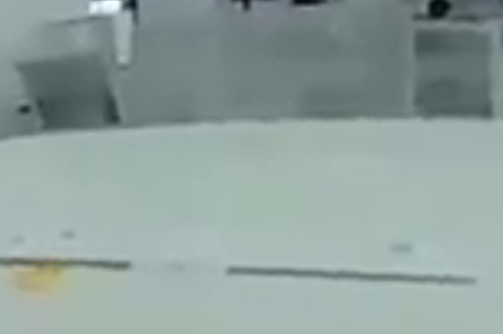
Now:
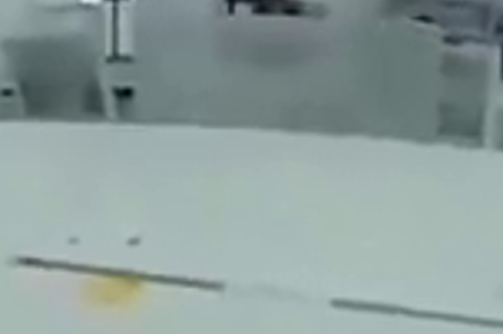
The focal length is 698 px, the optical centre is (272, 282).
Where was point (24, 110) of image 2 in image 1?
[41, 125]
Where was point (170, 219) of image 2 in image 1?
[118, 213]
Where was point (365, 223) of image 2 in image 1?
[300, 199]
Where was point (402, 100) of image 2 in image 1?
[386, 81]
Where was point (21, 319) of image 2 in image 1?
out of view
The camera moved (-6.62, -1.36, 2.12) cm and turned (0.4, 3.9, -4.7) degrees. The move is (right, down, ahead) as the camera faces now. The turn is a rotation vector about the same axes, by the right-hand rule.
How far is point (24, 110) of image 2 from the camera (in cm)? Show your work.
Match in image 1: (41, 125)
Lens distortion: too large to triangulate
Depth ≈ 230.9 cm
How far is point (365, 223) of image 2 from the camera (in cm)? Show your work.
Match in image 1: (300, 199)
Lens distortion: small
Without the rotation = (300, 199) rotated by (-0.4, -3.9, 4.7) degrees = (259, 205)
Shift in x = 259 - 365 = -106 px
Pixels from centre = 259 - 272 = -13 px
Depth = (focal length * move right - pixels from centre * move ahead) / shift = (698 * (-6.62) - (-13) * 2.12) / (-106) = (-4620.76 - (-27.56)) / (-106) = -4593.2 / (-106) = 43.3 cm
